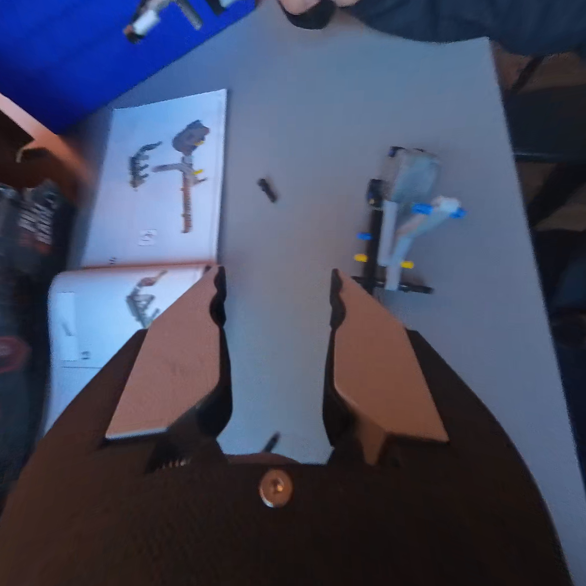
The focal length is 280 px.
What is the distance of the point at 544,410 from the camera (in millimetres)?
180

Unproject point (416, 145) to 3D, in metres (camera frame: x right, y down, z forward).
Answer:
(0.105, -0.125, 0.244)

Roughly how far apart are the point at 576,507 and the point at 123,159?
434mm

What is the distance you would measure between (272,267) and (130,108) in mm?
247

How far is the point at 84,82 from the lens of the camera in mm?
270

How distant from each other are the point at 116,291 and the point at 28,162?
19.5 cm

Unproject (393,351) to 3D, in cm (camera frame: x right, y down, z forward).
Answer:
(3.0, 1.8, 8.5)

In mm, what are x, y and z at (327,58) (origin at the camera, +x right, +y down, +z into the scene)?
(34, -234, 281)

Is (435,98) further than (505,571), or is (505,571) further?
(435,98)

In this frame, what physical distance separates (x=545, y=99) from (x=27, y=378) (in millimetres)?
579

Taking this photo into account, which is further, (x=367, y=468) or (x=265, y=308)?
(x=265, y=308)

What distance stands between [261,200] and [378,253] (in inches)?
4.45

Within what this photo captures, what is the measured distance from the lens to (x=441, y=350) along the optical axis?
0.20m

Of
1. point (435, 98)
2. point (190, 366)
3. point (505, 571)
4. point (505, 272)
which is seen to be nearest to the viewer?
point (505, 571)

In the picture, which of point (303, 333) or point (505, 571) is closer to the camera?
point (505, 571)

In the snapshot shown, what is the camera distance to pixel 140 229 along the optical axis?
245 millimetres

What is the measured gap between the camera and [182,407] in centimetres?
6.6

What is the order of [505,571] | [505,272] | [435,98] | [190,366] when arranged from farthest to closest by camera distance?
[435,98], [505,272], [190,366], [505,571]

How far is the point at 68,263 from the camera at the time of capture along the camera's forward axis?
0.806 ft

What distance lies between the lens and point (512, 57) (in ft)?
3.53

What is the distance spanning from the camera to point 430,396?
0.07 m

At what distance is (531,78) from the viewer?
3.469ft

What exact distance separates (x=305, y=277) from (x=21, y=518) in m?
0.19
